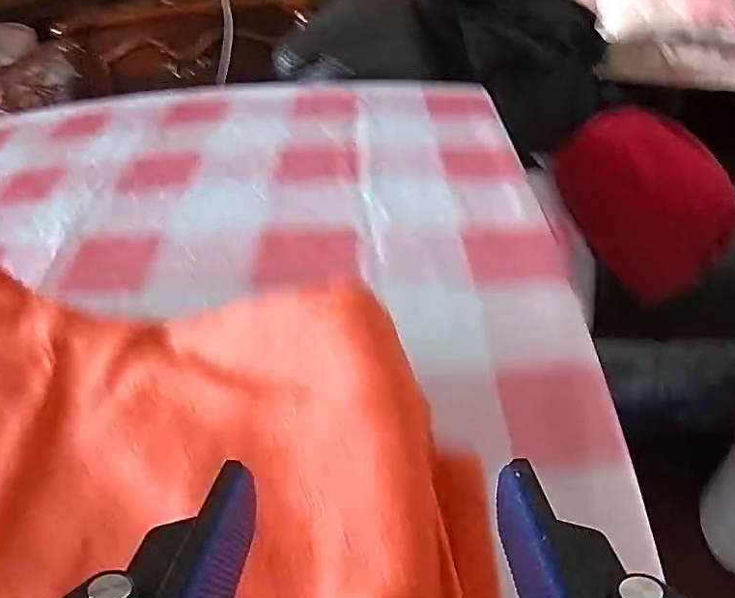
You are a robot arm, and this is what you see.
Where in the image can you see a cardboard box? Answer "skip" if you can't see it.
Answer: skip
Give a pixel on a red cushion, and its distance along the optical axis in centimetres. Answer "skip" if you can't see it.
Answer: (x=657, y=200), 56 centimetres
